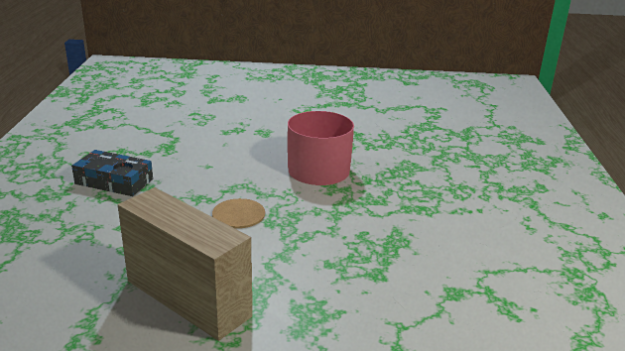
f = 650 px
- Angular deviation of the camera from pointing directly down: 61 degrees
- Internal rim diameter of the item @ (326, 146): 12 cm
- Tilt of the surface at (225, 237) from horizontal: 0 degrees
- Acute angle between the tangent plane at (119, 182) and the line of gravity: 0 degrees
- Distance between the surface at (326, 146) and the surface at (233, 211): 20 cm
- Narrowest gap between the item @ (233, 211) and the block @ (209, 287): 12 cm
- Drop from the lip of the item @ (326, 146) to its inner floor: 9 cm
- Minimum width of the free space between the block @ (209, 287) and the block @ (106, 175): 20 cm
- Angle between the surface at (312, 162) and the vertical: 1 degree
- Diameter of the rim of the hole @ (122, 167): 3 cm
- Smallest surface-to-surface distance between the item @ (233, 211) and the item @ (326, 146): 11 cm
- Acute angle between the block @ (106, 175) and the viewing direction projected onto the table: 72 degrees
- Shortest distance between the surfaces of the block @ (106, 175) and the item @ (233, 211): 15 cm
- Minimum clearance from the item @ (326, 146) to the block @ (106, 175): 24 cm
